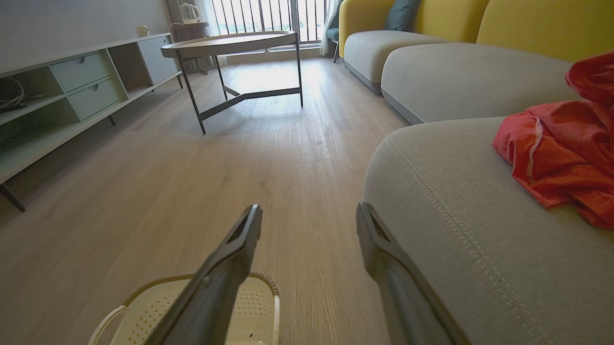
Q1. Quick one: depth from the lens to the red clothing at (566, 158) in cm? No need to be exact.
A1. 22

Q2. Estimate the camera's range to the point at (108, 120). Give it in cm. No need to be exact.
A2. 181

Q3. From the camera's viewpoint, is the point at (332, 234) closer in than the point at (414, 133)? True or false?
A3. False.

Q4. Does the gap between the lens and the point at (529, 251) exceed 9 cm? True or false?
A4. True.

